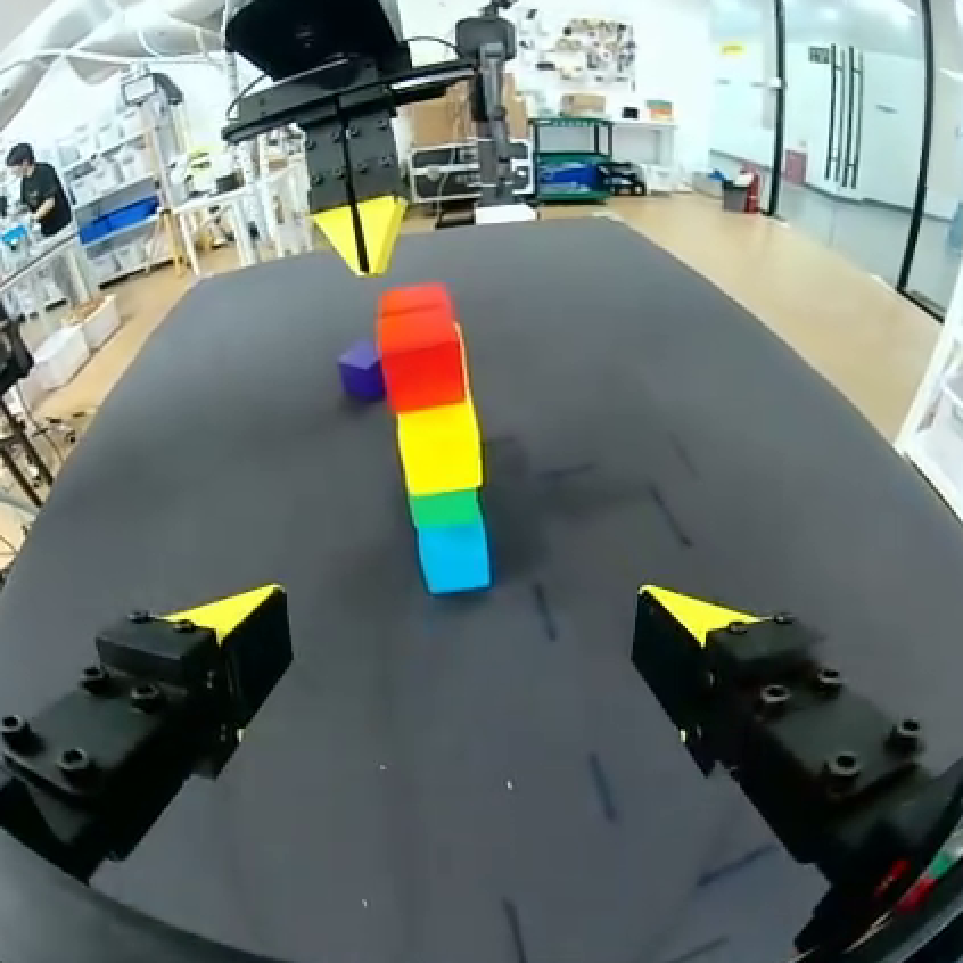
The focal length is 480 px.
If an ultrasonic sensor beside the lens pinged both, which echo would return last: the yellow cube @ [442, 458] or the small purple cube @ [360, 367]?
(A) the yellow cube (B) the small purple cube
(B) the small purple cube
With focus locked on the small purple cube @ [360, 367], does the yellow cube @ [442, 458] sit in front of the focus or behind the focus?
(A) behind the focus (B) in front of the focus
(B) in front of the focus
